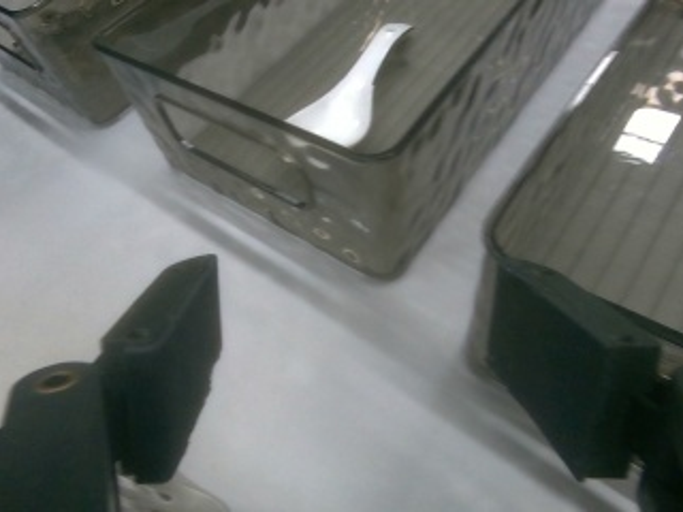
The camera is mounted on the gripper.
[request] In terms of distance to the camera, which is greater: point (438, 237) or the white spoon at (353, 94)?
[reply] the white spoon at (353, 94)
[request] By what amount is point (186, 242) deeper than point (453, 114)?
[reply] 2.5 inches
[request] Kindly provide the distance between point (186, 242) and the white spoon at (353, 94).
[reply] 4.6 inches
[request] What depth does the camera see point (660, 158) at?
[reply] 8.6 inches
